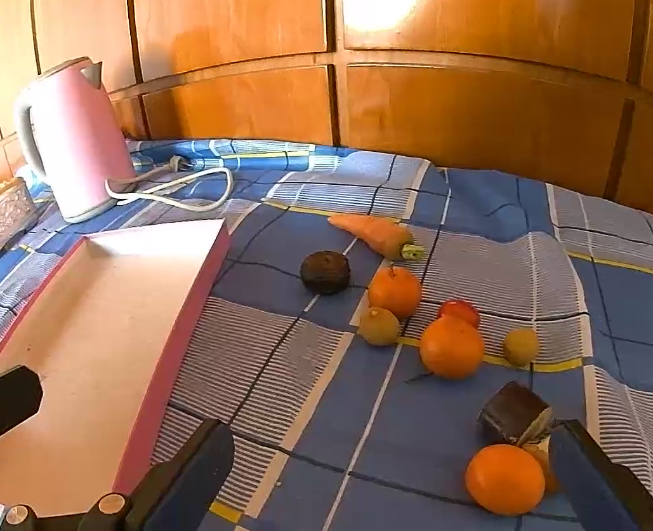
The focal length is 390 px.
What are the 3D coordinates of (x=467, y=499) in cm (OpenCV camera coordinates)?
(6.7, 11.7, 16.1)

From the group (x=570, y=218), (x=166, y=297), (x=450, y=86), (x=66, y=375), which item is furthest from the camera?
(x=450, y=86)

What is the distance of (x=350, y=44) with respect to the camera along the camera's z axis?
456 millimetres

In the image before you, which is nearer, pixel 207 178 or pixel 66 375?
pixel 66 375

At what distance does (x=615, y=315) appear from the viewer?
25.4cm

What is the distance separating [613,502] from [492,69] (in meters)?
0.480

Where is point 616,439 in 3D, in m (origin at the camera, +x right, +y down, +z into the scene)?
(0.160, 0.096, 0.157)

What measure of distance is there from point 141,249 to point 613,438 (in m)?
0.442

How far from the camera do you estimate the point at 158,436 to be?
0.209 m

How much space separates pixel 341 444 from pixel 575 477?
0.147 metres

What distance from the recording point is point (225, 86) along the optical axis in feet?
1.805

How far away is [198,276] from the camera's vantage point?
0.970 ft

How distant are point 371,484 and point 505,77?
1.505 feet

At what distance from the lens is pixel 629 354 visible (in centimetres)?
21.9

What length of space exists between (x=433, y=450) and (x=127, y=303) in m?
0.282

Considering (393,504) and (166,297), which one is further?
(166,297)

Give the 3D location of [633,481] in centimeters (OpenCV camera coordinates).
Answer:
(6.5, 4.6, 5.5)

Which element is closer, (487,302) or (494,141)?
(487,302)

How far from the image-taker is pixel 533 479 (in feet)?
0.461

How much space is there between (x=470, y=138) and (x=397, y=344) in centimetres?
33.0

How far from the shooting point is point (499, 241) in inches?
13.81

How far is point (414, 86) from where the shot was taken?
1.501 feet

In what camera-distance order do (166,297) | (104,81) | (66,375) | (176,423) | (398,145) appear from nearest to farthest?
(176,423)
(66,375)
(166,297)
(398,145)
(104,81)
